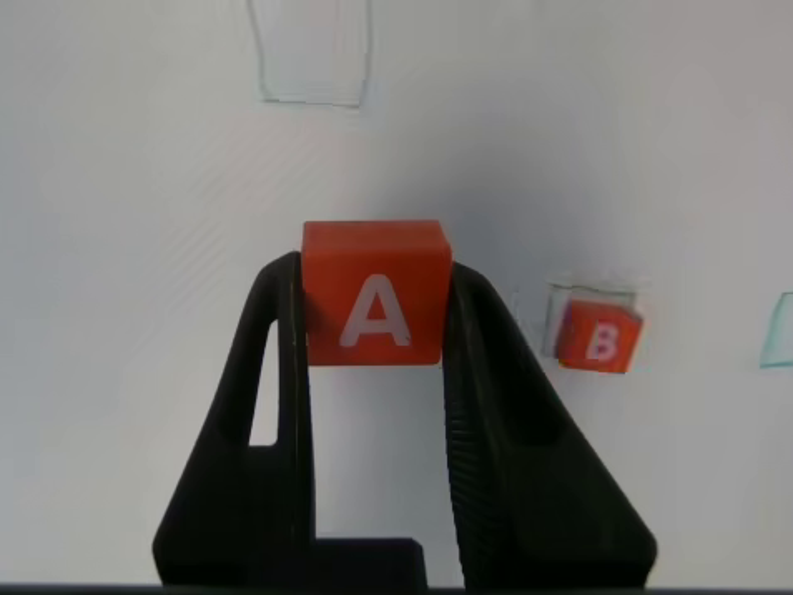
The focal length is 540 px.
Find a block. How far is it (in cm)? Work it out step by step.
Location: (374, 263)
Opposite edges: (305, 293), (448, 293)
Span in the image = 448 - 305 = 143 px
True span: about 2.8 cm
Depth = focal length * true span / span in the image = 540 * 2.8 / 143 = 10.6 cm
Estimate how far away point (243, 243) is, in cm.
24.4
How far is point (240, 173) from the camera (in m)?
0.233
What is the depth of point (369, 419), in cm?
27.4
